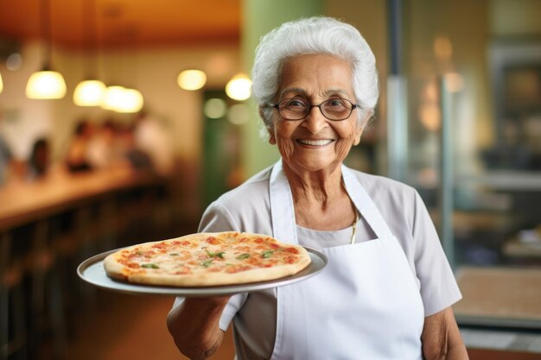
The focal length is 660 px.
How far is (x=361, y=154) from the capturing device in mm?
3902

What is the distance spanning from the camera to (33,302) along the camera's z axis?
5066mm

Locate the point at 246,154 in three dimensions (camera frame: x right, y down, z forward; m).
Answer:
(-0.15, -0.16, 4.12)

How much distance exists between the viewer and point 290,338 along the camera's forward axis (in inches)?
59.4

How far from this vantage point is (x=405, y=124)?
382cm

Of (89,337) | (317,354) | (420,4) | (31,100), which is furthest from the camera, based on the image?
(31,100)

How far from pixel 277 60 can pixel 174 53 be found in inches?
418

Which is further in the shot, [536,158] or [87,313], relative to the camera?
[87,313]

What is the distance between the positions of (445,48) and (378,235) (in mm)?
2761

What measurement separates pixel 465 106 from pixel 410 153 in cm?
68

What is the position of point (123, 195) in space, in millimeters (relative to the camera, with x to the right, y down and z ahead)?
(-1917, 202, 8523)

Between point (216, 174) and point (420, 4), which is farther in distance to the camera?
point (216, 174)

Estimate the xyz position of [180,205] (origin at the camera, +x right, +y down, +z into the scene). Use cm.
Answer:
(-167, 46, 1215)

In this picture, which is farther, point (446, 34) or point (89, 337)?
point (89, 337)

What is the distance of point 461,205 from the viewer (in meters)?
4.18

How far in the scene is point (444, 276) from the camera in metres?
1.65

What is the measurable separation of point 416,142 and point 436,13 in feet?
2.49

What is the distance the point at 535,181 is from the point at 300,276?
11.1 ft

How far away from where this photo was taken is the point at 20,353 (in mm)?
4480

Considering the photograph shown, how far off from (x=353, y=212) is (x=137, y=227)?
8.40 m

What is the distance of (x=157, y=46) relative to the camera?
464 inches

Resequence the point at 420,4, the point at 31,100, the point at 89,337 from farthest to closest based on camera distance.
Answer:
1. the point at 31,100
2. the point at 89,337
3. the point at 420,4

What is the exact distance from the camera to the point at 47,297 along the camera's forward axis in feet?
18.8
